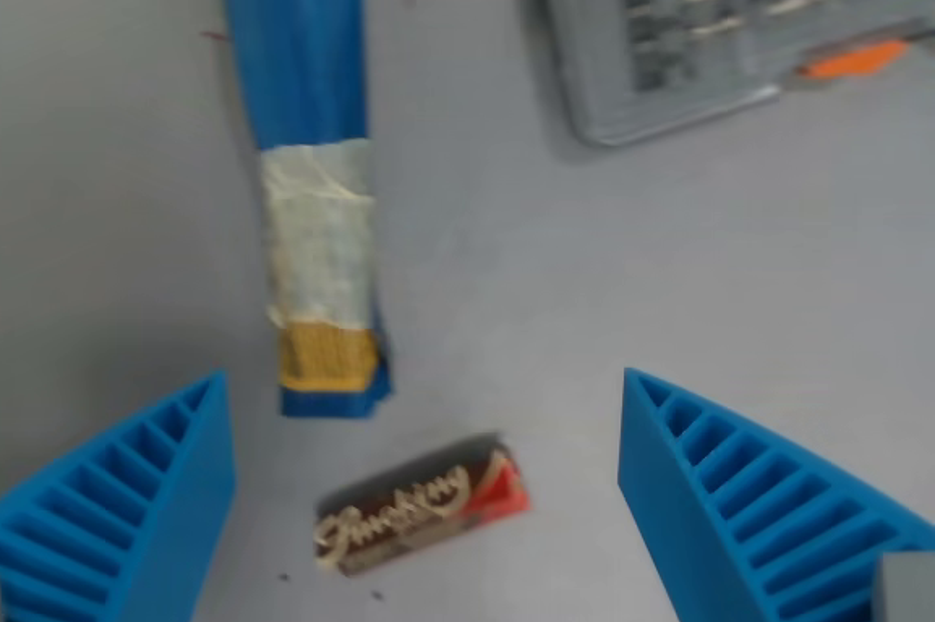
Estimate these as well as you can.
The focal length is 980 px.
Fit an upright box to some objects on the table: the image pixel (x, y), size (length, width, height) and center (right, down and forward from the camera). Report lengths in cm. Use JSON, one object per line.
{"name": "brown rolling paper pack", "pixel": [473, 483], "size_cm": [7.6, 2.6, 1.9], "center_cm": [-1.7, 7.1, 34.5]}

